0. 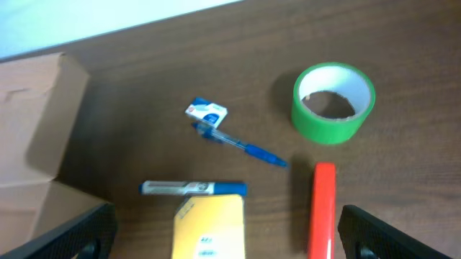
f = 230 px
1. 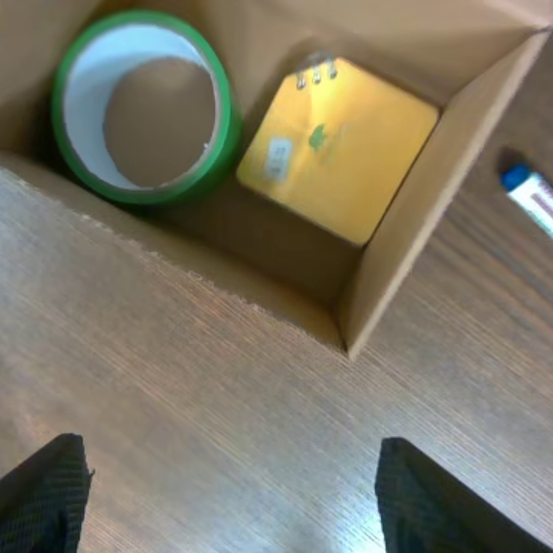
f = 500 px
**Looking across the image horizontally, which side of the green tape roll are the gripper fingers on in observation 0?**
left

